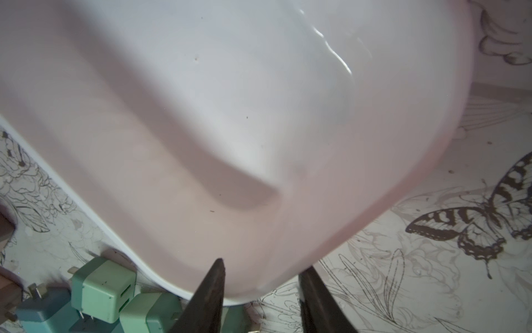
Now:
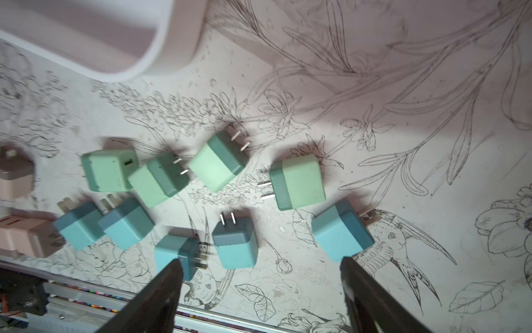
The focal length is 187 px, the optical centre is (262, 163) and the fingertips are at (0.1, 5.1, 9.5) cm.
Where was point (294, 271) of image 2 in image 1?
out of view
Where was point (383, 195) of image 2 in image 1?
out of view
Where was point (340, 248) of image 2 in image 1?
out of view
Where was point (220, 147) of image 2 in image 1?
out of view
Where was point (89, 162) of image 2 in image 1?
[81, 287]
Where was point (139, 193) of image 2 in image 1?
[124, 331]
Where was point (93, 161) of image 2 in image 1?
[86, 286]
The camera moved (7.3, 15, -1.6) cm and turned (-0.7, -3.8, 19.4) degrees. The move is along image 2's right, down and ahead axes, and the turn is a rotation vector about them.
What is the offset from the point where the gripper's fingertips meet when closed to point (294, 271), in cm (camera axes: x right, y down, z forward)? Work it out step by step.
In image 1: out of view, so can't triangulate
Estimated depth ≈ 22.9 cm
Right of the camera ≈ 4.0 cm
Down from the camera ≈ 12.3 cm
From the fingertips = (right, down, depth) - fingertips = (4.0, 12.3, 22.9) - (0.1, 5.1, 9.5) = (3.9, 7.2, 13.4) cm
Between the fingers? no
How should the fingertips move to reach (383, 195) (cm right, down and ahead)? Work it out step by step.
In image 1: out of view, so can't triangulate
Estimated depth ≈ 18.8 cm
Right of the camera ≈ 12.2 cm
Down from the camera ≈ 3.0 cm
From the fingertips = (right, down, depth) - fingertips = (12.2, 3.0, 18.8) - (0.1, 5.1, 9.5) = (12.1, -2.1, 9.3) cm
Between the fingers? no
